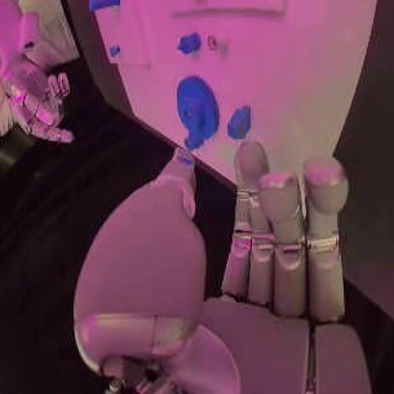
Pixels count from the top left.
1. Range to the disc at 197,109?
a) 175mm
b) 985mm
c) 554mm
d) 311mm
a
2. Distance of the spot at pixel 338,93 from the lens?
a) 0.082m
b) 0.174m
a
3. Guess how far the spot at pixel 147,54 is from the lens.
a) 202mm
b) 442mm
a
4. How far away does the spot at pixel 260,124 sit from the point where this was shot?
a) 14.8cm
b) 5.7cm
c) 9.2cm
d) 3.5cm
a
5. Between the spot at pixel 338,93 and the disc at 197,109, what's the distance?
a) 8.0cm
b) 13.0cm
b
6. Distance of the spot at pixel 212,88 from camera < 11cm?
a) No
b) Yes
a
